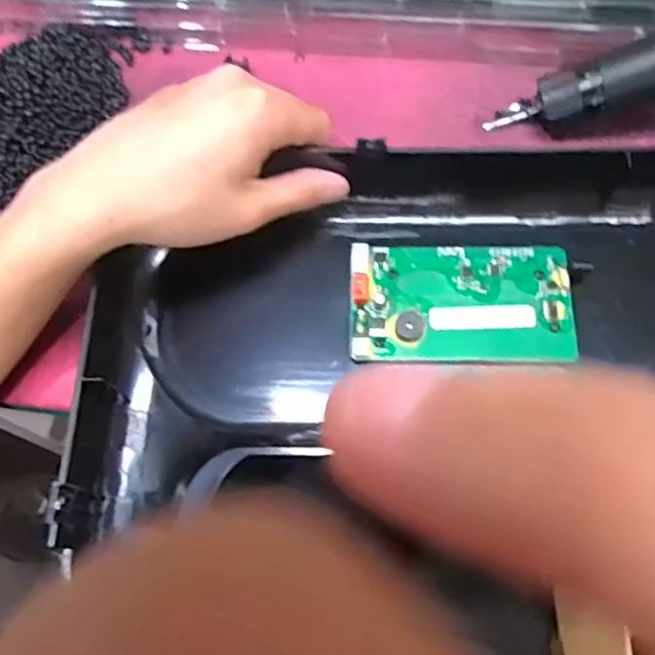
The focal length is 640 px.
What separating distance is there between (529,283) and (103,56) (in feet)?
0.923

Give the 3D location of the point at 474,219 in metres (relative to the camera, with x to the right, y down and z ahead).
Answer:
(0.076, -0.056, 0.335)

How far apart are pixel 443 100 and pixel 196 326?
0.191 meters

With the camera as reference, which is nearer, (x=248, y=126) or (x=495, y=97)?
(x=248, y=126)

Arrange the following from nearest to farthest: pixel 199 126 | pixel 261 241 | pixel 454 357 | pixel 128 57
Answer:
pixel 199 126 → pixel 454 357 → pixel 261 241 → pixel 128 57

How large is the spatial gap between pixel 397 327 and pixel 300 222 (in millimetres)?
86

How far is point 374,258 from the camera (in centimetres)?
32.5

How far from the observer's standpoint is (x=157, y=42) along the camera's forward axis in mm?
395

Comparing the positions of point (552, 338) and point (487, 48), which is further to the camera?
point (487, 48)

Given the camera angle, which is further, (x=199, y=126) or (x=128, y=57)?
(x=128, y=57)

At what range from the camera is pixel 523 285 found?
0.317 metres

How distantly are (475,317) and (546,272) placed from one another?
4.4 centimetres

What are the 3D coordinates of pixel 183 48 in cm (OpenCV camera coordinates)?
(-8.8, -17.1, 39.4)

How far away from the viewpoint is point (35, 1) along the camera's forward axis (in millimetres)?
369

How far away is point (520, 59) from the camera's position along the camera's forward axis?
371 millimetres

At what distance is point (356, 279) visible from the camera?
31.7 centimetres

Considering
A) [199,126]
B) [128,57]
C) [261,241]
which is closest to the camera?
[199,126]

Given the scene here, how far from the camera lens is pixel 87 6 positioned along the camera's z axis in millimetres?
385

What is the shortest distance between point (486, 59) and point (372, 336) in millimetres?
188

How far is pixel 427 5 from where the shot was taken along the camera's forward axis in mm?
355

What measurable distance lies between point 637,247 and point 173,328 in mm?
241

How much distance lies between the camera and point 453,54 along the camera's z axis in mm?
377

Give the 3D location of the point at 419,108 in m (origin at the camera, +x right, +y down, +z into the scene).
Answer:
(0.053, -0.126, 0.371)
